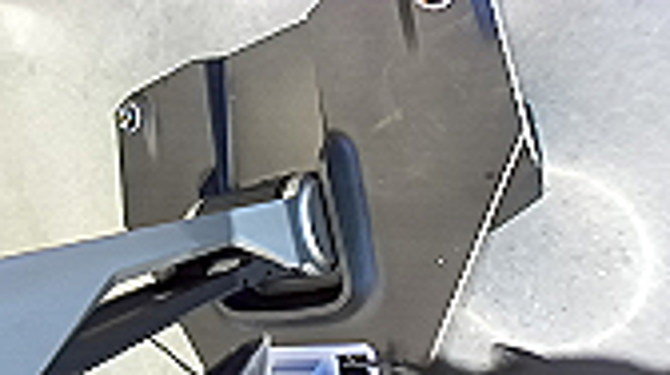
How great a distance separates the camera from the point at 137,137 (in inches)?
25.23

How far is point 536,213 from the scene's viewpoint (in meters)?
0.640

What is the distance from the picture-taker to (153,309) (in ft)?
0.866

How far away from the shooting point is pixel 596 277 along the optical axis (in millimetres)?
612

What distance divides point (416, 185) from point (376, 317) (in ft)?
0.533

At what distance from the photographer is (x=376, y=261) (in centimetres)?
42.8

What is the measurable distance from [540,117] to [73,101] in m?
1.257

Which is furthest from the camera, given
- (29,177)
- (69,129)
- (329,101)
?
(29,177)

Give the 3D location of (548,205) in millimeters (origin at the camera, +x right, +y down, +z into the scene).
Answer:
(376, 32, 632)

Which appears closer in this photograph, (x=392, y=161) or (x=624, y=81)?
(x=392, y=161)

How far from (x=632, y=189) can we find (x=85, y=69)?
136.3 centimetres

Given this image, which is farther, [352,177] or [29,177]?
[29,177]

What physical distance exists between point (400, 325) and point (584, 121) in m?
0.477

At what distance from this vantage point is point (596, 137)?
1.972 feet

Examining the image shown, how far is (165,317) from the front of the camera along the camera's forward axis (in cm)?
26.4

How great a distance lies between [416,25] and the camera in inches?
17.12

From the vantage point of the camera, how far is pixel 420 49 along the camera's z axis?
43.2 cm

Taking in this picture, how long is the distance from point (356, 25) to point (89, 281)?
40.9cm

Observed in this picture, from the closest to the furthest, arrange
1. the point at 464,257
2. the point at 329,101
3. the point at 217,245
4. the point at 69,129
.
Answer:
the point at 217,245
the point at 464,257
the point at 329,101
the point at 69,129

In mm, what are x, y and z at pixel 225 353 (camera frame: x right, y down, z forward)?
(-163, 250, 541)

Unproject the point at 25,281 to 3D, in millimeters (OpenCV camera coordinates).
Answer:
(-155, 47, 181)

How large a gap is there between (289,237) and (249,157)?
0.795 feet
